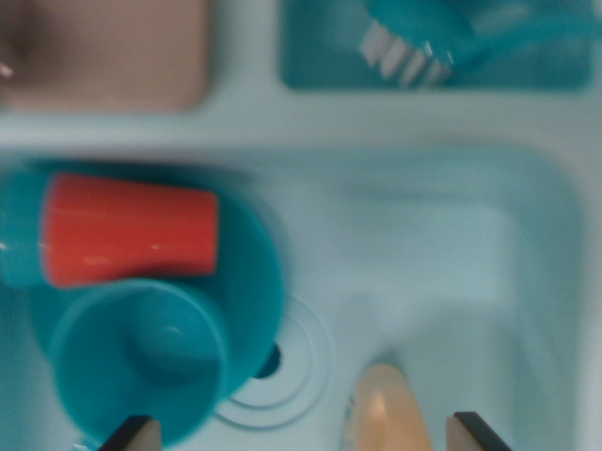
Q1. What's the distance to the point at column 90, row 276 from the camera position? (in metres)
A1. 0.194 m

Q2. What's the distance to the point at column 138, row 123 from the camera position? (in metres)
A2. 0.166 m

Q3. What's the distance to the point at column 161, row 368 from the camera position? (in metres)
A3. 0.234 m

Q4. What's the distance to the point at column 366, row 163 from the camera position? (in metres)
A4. 0.206 m

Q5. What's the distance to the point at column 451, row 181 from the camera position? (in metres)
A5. 0.226 m

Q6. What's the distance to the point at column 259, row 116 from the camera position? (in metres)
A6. 0.168 m

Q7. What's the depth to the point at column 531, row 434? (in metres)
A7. 0.209 m

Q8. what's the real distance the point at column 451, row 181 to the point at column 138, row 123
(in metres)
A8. 0.122 m

